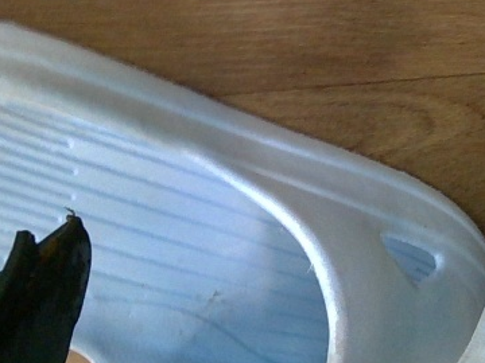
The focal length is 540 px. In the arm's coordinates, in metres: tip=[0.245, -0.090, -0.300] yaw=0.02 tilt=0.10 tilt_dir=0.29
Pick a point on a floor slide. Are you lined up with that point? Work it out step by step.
Floor slide: at (160, 198)
Where the gripper would land: (266, 101)
Error right in the picture ≈ -0.029 m
Error up in the picture ≈ -0.023 m
Picture right, in the arm's axes = (cos(yaw), sin(yaw)) = (cos(0.02), sin(0.02)) = (1.000, 0.020)
Picture up, in the arm's axes = (-sin(yaw), cos(yaw)) = (-0.020, 1.000)
Move = error right * picture right + error up * picture up = -0.029 * (1.000, 0.020) + (-0.023) * (-0.020, 1.000) = (-0.029, -0.024) m
Goal = tip + move = (0.245, -0.090) + (-0.029, -0.024) = (0.216, -0.114) m
Length of the move = sqrt((-0.029)^2 + (-0.024)^2) = 0.038 m
Lined up (within 0.02 m)? 0.038 >= 0.02, so no
